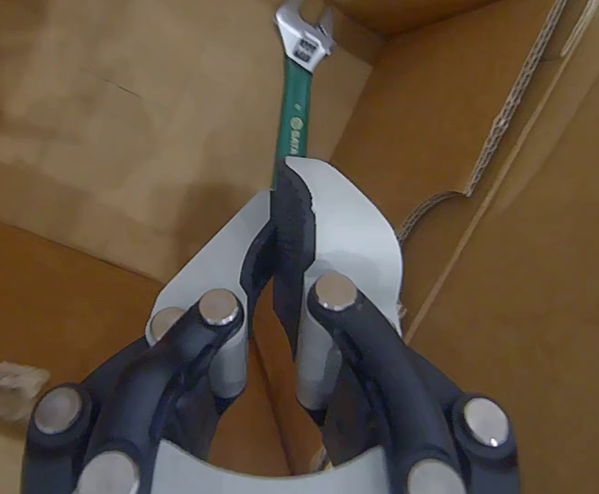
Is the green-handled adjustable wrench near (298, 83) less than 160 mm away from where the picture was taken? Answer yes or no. No
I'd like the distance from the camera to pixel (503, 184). 160 mm
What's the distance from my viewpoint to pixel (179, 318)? 87 mm
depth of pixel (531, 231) 147 mm
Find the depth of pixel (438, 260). 172 mm
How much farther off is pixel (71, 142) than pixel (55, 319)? 58 mm
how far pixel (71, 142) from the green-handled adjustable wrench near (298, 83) 152 mm
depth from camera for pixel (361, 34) 282 mm
